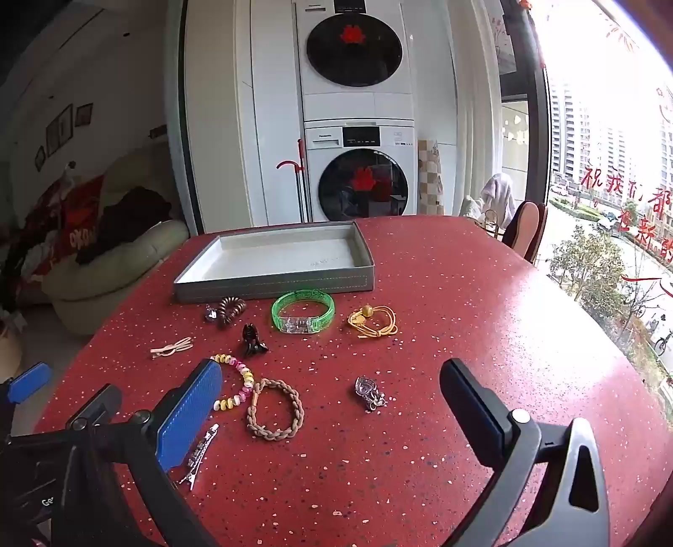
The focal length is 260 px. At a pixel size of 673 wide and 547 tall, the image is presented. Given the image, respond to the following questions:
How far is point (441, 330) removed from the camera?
0.267m

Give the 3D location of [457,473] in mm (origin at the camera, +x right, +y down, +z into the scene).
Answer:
(90, 131, 131)

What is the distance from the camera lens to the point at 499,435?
0.054 m

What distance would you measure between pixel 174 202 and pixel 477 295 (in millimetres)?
1569

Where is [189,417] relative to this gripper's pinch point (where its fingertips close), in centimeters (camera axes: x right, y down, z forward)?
(-5.1, 1.0, -5.5)

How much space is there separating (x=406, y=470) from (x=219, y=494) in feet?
0.438

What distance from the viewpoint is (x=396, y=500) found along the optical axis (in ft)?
0.404

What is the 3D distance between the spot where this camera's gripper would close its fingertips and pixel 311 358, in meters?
0.124

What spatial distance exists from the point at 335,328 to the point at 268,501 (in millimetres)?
193

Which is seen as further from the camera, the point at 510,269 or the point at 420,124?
the point at 420,124

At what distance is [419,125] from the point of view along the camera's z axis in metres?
1.249

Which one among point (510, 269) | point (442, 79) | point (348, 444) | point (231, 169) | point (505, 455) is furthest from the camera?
point (442, 79)

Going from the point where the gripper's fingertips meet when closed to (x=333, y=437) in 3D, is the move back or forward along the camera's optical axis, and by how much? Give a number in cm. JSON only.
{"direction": "forward", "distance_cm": 4.4}

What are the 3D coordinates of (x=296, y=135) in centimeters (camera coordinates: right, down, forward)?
(-17.7, -81.1, 120.8)

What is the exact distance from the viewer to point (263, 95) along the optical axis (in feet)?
3.534

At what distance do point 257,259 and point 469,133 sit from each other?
1.220 meters

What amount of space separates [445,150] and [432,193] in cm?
31.7

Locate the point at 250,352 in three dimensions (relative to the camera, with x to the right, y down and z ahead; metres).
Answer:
(-0.080, 0.066, 0.249)

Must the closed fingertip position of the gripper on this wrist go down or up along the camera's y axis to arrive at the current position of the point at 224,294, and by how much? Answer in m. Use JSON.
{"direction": "up", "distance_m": 0.026}

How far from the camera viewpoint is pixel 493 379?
197mm

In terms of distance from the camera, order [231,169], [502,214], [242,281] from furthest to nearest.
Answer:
[231,169], [502,214], [242,281]

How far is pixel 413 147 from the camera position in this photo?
120.4 cm

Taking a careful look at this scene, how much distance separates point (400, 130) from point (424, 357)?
1315mm

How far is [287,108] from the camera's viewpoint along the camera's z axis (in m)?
1.125

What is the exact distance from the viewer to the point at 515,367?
202mm

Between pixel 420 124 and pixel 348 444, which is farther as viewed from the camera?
pixel 420 124

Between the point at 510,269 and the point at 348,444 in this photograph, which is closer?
the point at 348,444
